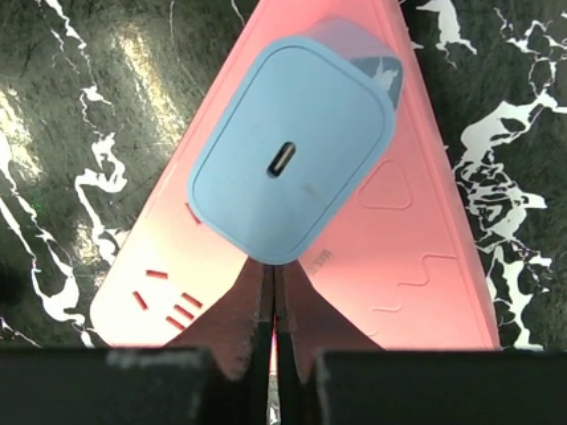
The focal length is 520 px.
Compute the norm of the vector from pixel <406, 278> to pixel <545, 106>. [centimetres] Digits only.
7
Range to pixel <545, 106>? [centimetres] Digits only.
16
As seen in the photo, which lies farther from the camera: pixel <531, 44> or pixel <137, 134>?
pixel <137, 134>
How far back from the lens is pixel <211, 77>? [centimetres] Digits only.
16
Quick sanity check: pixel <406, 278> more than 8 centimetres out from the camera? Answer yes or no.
Yes.
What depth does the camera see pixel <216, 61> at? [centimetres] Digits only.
16
